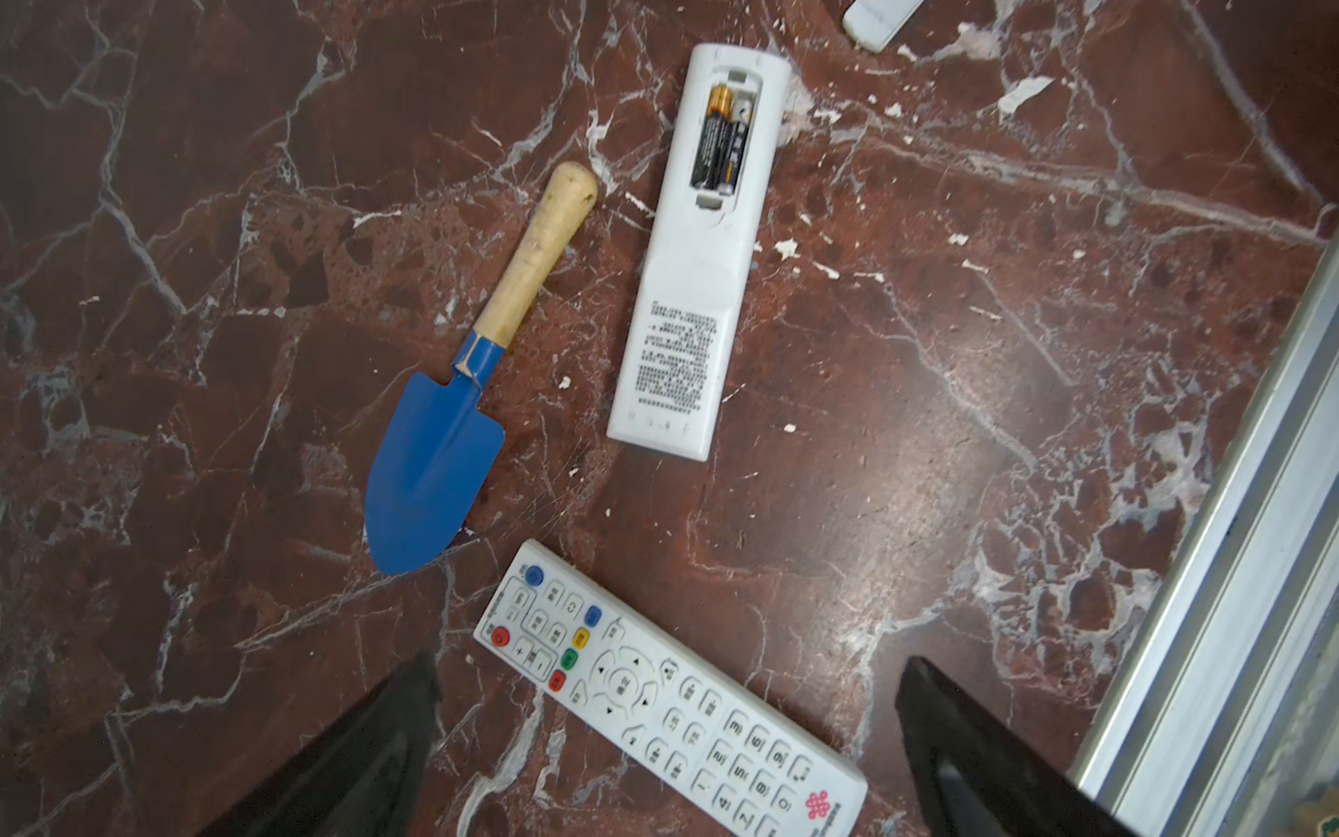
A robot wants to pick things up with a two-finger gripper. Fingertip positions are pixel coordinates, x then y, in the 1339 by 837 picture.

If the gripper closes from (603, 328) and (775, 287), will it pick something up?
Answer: Yes

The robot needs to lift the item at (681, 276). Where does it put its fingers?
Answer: [[630, 246], [771, 277]]

